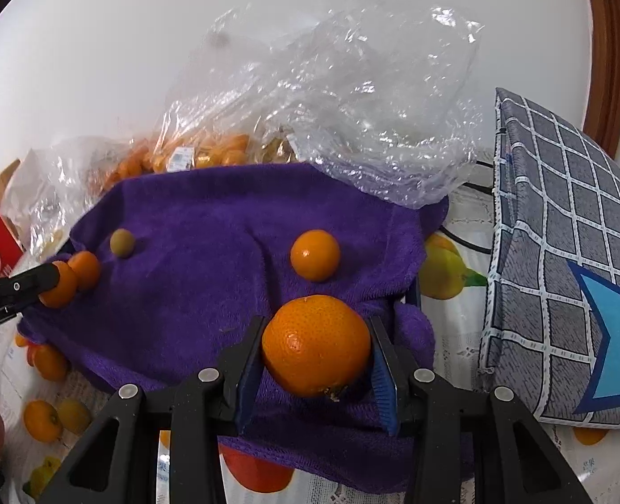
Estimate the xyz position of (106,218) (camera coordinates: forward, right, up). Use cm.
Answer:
(25.3, -23.7, 3.9)

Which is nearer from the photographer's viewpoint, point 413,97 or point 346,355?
point 346,355

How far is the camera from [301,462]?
8.8 cm

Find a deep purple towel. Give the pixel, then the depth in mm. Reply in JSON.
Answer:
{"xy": [204, 217], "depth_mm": 251}

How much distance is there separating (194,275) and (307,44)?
296 millimetres

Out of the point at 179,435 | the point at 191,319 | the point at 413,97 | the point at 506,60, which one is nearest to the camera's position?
the point at 179,435

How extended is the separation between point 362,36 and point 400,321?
25.4cm

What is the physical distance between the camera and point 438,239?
0.661 feet

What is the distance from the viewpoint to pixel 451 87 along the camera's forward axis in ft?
0.526

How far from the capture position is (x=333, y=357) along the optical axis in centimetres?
8.6

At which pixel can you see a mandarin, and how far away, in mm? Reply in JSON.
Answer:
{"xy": [316, 345], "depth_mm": 87}

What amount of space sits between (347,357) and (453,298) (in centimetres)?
11.2

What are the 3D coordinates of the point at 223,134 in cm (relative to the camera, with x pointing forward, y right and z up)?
(32.3, -11.4, 15.3)

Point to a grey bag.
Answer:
(579,235)

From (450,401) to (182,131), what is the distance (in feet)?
1.360

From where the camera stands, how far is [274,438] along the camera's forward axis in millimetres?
87

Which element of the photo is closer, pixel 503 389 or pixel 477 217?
pixel 503 389

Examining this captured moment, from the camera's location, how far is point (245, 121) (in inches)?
12.48

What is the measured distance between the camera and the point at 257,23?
0.927 ft

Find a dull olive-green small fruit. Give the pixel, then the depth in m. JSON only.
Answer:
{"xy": [122, 242], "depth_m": 0.213}

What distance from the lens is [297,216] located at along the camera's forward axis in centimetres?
22.8
